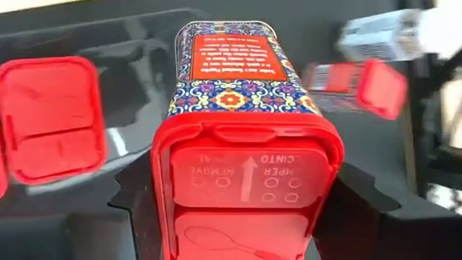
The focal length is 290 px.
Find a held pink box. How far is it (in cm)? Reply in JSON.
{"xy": [232, 77], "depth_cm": 8.1}
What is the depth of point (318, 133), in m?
0.063
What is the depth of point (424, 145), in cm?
44.4
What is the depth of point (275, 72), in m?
0.086
